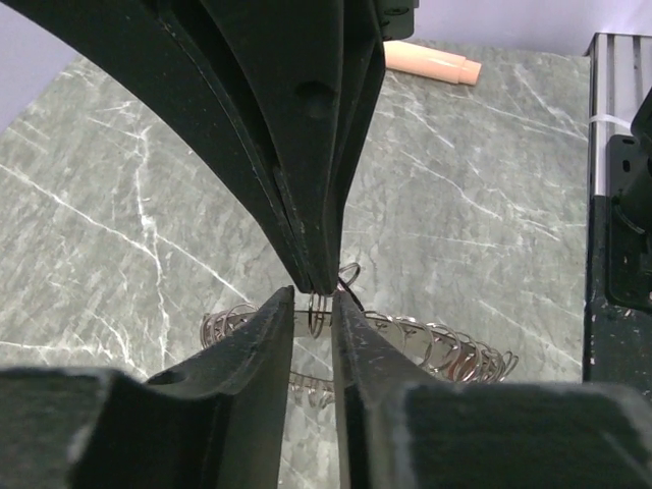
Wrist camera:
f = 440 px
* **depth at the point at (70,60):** 648 mm
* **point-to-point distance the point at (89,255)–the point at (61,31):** 435 mm
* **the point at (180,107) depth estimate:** 90 mm
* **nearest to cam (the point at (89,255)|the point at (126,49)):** the point at (126,49)
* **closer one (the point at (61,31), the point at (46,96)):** the point at (61,31)
